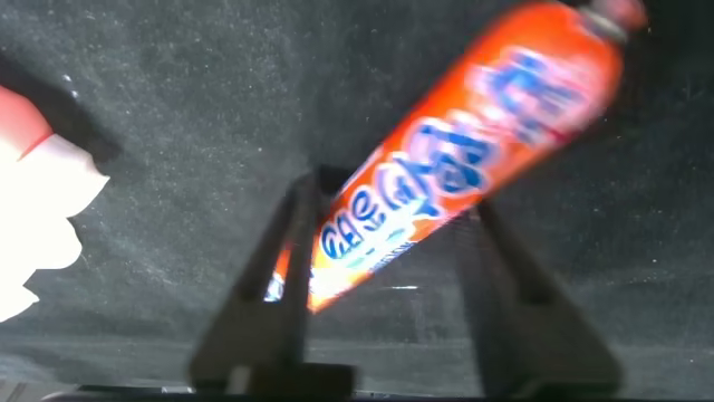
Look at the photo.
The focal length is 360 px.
(1) What is the true 3D distance from point 167,17 to the sausage near 469,168 in mm?
Solution: Approximately 83 mm
(2) Which has more distance from the camera: point 455,259 or the sausage near 469,168?
Solution: Point 455,259
(3) what depth is point 41,85 at
Give it in mm.
Solution: Approximately 106 mm
(4) What's the z-distance of point 150,239 from the camera in mm?
Solution: Approximately 165 mm
(5) I need to know which of point 671,323 and point 167,17 is farther from the camera.
Solution: Point 671,323
(6) What depth would a depth sensor at the camera report for point 125,173 in mm?
Solution: Approximately 132 mm
(7) Compute the depth of point 339,31 in camera coordinates. Give it in mm.
Solution: Approximately 82 mm
